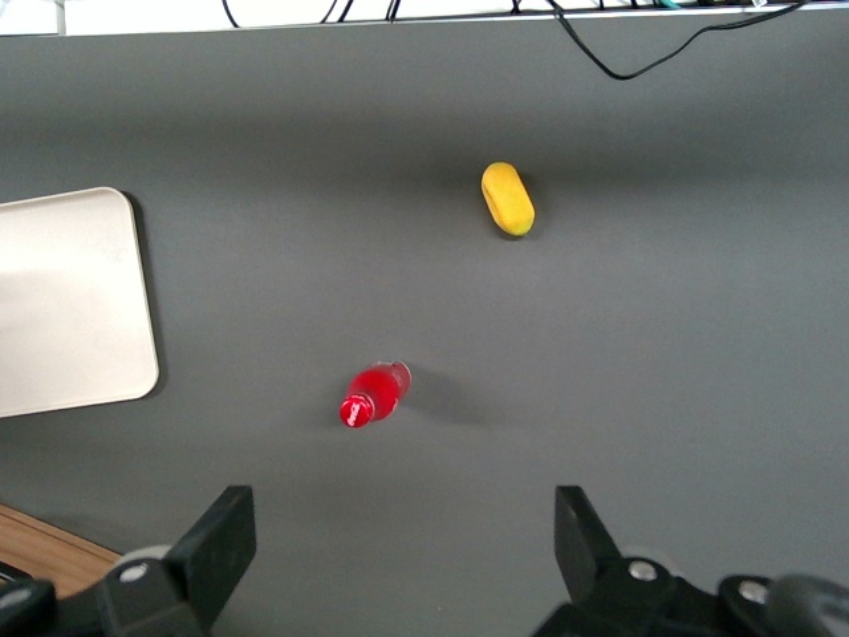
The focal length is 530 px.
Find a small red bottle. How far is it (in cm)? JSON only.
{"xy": [374, 396], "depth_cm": 51.0}
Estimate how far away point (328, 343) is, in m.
0.65
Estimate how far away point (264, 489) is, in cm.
67.5
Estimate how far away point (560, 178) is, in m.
0.62
